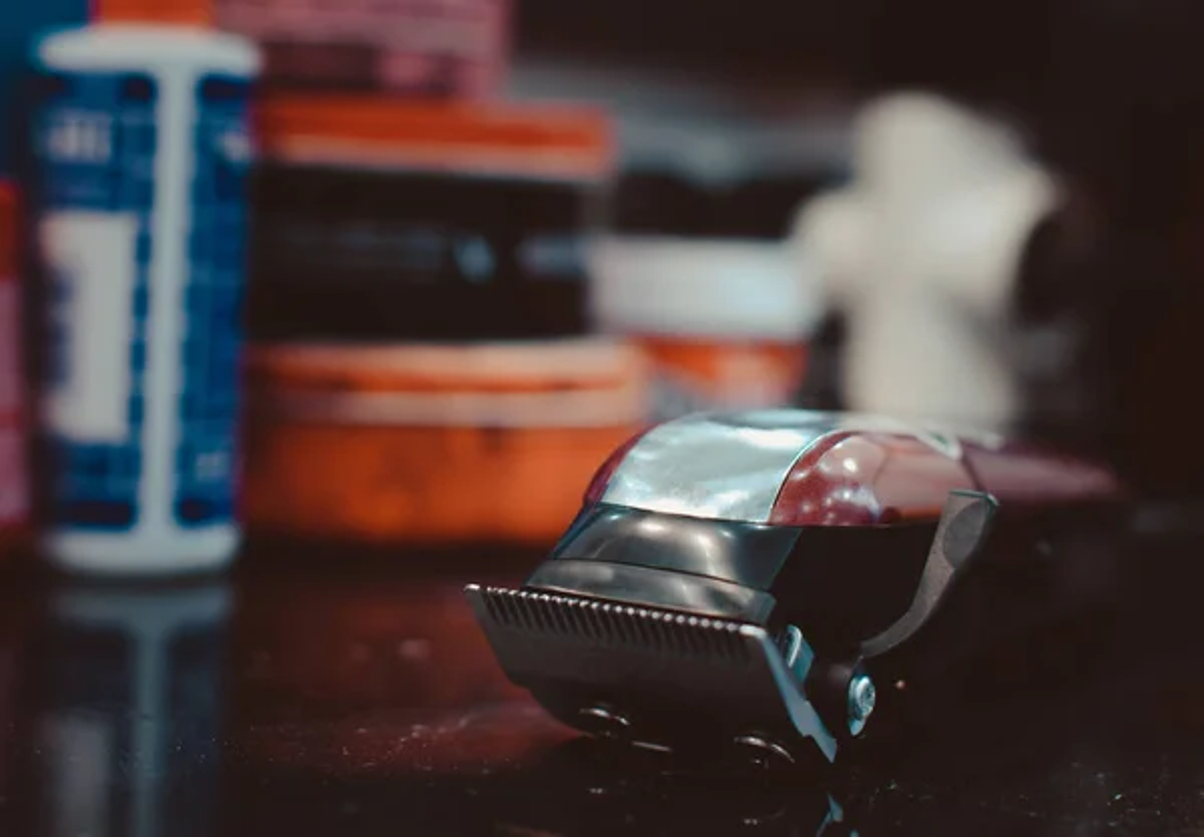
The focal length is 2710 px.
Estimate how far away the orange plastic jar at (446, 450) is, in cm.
61.5
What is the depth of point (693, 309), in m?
0.893
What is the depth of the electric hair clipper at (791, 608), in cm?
43.8
